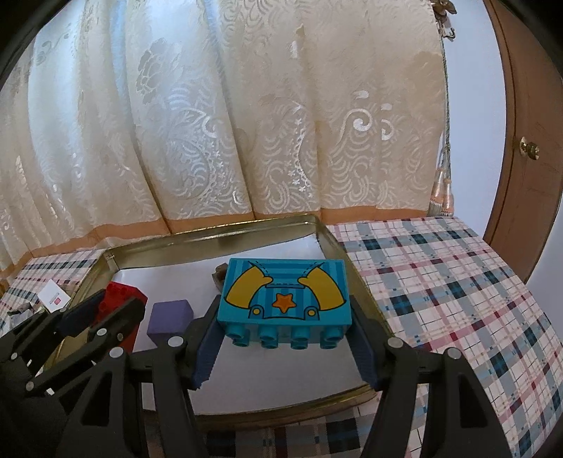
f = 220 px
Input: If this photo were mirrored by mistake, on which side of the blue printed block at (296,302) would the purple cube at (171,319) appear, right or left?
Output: right
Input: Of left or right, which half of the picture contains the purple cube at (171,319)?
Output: left
